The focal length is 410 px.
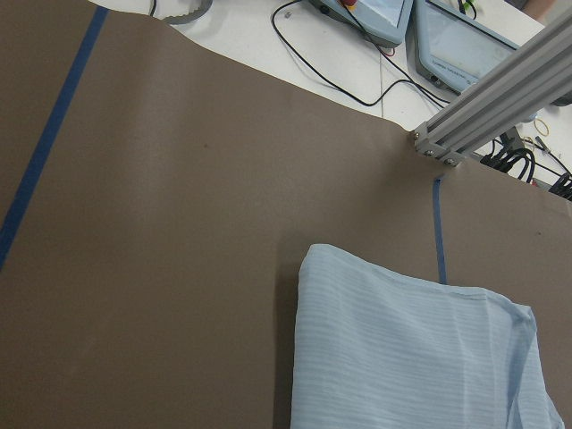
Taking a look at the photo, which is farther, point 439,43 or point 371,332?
point 439,43

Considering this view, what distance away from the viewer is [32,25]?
354mm

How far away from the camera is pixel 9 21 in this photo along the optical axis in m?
0.35

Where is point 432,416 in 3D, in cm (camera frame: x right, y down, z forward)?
(13.3, 18.1, 37.5)

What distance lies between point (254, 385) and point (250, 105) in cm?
26.6

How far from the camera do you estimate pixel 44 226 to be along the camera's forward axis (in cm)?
29.7

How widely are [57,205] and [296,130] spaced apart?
23.8cm

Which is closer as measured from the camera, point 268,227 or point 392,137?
point 268,227

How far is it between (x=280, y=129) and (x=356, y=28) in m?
0.42

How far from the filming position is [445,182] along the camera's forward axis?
51.1cm

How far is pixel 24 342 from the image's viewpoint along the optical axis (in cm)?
26.5

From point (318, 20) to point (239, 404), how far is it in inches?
24.44

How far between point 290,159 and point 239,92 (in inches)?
3.44

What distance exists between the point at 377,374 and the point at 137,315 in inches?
8.39

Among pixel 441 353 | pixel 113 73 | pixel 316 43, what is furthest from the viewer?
pixel 316 43

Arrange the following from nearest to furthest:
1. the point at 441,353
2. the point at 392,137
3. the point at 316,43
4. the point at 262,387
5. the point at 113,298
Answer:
the point at 113,298
the point at 262,387
the point at 441,353
the point at 392,137
the point at 316,43

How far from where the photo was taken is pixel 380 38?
731mm

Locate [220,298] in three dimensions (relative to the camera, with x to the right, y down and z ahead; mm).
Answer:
(-53, 66, 334)

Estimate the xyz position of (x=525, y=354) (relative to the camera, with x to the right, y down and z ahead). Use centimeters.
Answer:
(26.3, 15.2, 45.6)

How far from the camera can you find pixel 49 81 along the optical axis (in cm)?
34.1

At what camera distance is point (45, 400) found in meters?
0.26

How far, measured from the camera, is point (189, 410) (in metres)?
0.29

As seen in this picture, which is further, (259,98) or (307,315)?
(259,98)
